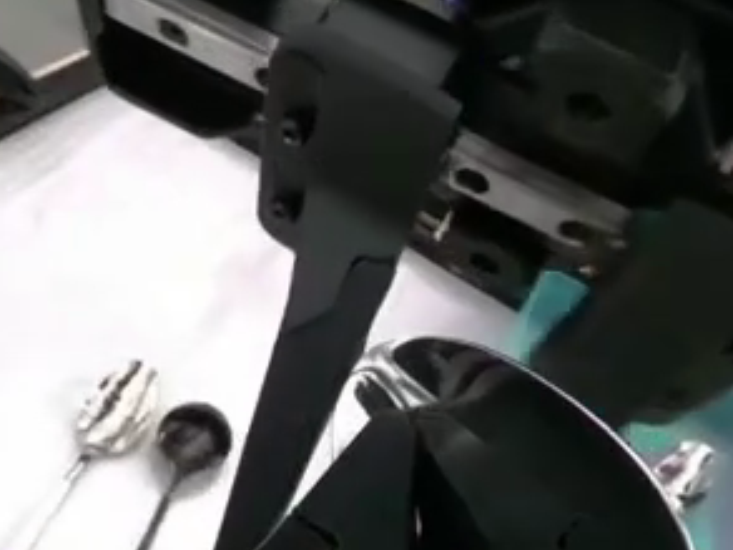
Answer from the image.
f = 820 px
the spot at pixel (131,360) camera depth:
44.7 cm
nearest pick (the spot at pixel (161,523), the spot at pixel (214,71)):
the spot at pixel (214,71)
nearer of the spot at pixel (164,315) and the spot at pixel (21,435):
the spot at pixel (21,435)
